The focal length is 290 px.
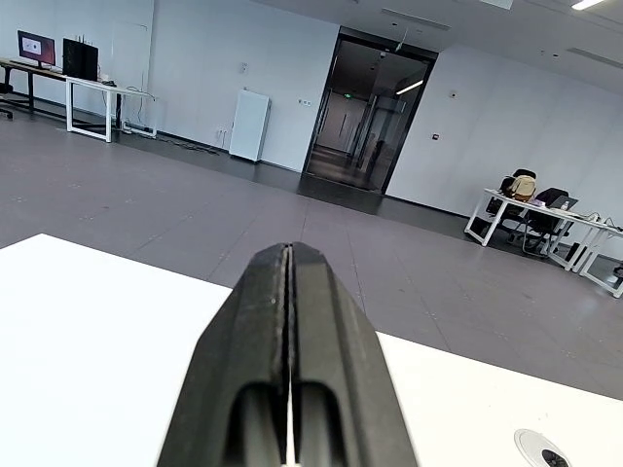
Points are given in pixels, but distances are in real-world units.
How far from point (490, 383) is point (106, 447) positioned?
0.464m

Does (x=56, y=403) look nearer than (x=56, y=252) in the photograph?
Yes

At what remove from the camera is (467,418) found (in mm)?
358

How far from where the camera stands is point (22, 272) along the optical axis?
38.2cm

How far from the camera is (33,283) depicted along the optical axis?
37.1 cm

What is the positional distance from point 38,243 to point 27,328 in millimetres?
195

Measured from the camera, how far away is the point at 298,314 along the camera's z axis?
0.065m

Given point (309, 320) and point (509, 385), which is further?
point (509, 385)

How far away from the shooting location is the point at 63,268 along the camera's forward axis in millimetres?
413

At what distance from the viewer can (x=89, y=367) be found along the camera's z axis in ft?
0.953

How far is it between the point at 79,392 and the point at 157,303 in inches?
5.63

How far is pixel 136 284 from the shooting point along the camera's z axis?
0.420 meters

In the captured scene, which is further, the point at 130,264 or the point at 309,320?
the point at 130,264

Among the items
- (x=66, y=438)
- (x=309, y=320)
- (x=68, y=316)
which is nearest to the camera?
(x=309, y=320)

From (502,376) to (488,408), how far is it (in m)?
0.090

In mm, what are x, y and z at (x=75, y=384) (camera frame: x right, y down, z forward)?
(-212, 130, 271)

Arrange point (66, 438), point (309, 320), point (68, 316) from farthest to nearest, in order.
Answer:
point (68, 316)
point (66, 438)
point (309, 320)

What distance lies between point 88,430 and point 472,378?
457mm

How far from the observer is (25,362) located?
0.904 ft

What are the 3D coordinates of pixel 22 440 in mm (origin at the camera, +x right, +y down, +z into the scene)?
(-216, 150, 218)

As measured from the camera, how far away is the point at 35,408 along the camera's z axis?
0.242m

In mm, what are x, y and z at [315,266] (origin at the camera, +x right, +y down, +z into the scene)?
(2, 6, 77)
